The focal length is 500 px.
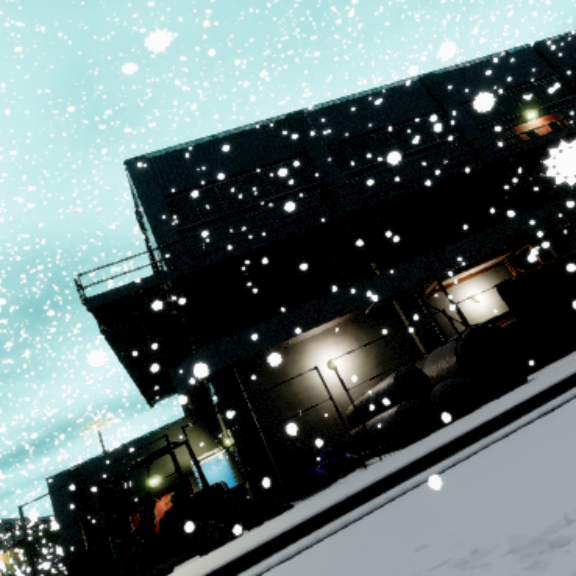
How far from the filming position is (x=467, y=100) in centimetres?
2588

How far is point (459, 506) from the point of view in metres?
4.58

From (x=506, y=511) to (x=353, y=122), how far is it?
22.9 meters

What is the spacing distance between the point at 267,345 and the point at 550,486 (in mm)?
14596

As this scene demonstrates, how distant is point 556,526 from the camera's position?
2.99m

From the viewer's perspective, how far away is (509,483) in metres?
4.54

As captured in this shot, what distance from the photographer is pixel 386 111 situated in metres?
24.9

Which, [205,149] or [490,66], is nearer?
[205,149]

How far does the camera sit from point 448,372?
14608 millimetres

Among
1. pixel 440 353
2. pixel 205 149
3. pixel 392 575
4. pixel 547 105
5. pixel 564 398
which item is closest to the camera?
pixel 392 575

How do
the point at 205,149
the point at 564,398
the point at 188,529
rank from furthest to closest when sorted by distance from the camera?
the point at 205,149
the point at 564,398
the point at 188,529

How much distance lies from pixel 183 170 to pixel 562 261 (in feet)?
51.3

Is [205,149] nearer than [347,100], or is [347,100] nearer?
[205,149]

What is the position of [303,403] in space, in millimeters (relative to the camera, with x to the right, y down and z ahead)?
(537, 4103, 18910)

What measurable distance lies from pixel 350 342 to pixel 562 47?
22904 mm

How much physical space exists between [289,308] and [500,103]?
16.7m

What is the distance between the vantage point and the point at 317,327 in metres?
18.6

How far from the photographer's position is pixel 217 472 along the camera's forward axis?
76.6ft

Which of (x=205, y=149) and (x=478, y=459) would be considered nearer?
(x=478, y=459)

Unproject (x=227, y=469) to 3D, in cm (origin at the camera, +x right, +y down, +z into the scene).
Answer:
(-279, 798, 2348)

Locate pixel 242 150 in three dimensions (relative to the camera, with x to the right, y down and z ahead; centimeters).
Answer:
(-215, -654, 2285)

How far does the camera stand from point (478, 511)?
13.6 feet

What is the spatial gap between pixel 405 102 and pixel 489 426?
21.4 m
